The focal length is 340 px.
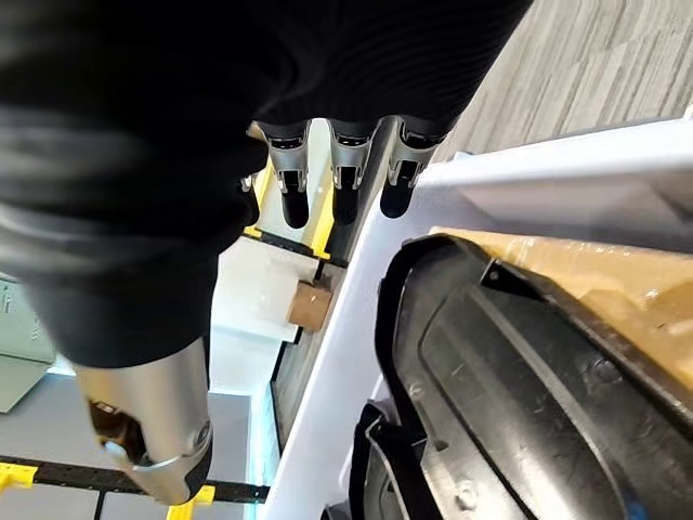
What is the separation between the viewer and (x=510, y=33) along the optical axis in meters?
0.068

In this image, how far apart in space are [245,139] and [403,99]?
1.59 inches

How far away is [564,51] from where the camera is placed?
2.201 feet

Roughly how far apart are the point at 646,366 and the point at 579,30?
0.796 meters

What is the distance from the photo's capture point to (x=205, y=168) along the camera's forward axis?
0.052 meters

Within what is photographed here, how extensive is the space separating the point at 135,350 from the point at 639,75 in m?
0.787

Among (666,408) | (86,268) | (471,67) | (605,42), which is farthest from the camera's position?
(605,42)

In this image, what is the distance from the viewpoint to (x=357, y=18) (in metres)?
0.054

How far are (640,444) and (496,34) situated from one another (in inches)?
6.07

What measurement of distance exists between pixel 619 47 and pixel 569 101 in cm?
10.3

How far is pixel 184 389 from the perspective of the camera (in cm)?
7.1

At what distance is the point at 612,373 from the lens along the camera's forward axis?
0.147 meters

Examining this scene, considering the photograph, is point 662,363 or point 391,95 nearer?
point 391,95

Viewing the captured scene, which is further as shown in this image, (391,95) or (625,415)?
(625,415)

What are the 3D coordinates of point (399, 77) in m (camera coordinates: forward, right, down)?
(0.070, 0.014, -0.041)

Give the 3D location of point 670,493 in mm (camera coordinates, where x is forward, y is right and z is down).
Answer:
(115, 118, 75)

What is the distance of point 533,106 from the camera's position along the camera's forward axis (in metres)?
0.719

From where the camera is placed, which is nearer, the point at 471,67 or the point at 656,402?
the point at 471,67

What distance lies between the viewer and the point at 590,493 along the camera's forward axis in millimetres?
137

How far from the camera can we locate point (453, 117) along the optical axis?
91 mm

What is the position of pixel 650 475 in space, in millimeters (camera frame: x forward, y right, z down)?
(123, 117, 73)

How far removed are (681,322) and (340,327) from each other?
334 millimetres

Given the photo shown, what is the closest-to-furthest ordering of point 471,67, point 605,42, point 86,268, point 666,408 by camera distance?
point 86,268 → point 471,67 → point 666,408 → point 605,42
